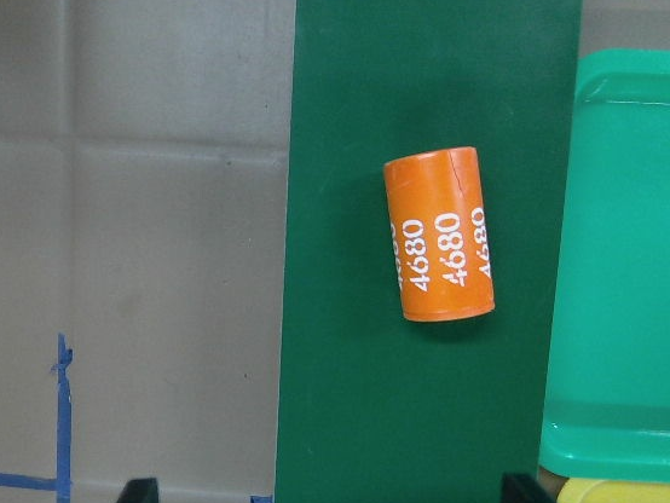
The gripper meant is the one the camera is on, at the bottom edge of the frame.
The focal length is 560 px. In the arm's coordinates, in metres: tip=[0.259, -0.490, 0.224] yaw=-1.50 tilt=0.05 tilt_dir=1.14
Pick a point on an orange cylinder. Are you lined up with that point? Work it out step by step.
Orange cylinder: pixel (434, 189)
Spot straight below the gripper: (320, 372)
Offset right in the image ~ 0.056 m
Offset up in the image ~ 0.097 m
Image right, in the arm's axes = (cos(yaw), sin(yaw)) = (cos(-1.50), sin(-1.50)) = (0.071, -0.997)
Image up, in the arm's axes = (-sin(yaw), cos(yaw)) = (0.997, 0.071)
Move = offset right * image right + offset up * image up = 0.056 * (0.071, -0.997) + 0.097 * (0.997, 0.071) = (0.101, -0.049) m
Target = tip + move = (0.259, -0.490) + (0.101, -0.049) = (0.360, -0.539) m
Length of the move = sqrt(0.101**2 + (-0.049)**2) = 0.112 m
Lined up (within 0.02 m)? 0.112 >= 0.02, so no
